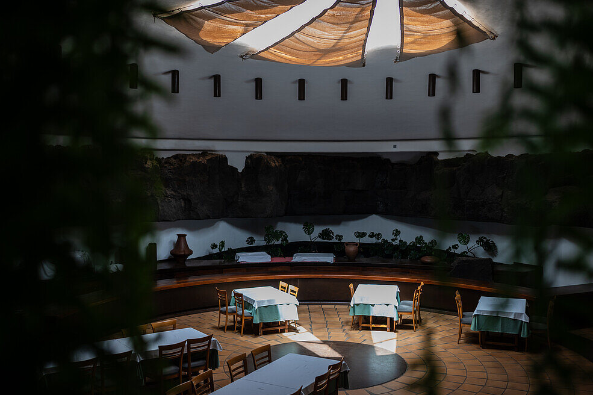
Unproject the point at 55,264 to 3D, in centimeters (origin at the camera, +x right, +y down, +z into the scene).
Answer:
(-26, 7, 47)

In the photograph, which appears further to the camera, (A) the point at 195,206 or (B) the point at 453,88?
(A) the point at 195,206

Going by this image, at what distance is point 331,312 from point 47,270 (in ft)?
31.1

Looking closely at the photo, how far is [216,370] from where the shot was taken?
644 centimetres

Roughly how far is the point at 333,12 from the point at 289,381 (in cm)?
609

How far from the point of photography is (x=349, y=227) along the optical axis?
45.6ft

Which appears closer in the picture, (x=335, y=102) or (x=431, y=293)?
(x=431, y=293)

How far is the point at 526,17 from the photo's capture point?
0.49 metres

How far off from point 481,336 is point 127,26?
8.10 m

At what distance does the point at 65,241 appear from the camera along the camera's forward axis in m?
0.48

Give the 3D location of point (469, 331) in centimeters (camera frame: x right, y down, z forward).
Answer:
(324, 252, 825)

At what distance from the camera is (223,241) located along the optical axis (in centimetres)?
1178

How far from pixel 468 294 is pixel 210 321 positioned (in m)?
5.29

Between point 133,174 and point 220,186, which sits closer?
point 133,174

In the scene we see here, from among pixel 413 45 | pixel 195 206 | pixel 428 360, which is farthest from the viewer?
pixel 195 206

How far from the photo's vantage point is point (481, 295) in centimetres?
880

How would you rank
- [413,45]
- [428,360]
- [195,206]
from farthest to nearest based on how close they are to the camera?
[195,206] → [413,45] → [428,360]

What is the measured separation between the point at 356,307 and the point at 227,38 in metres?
5.60

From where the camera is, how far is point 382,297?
8.29 m

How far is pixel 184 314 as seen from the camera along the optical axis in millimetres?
9368

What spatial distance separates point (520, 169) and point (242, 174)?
1171cm

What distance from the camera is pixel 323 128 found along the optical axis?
12757 millimetres

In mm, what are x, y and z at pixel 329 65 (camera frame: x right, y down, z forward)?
(830, -3299, 11172)
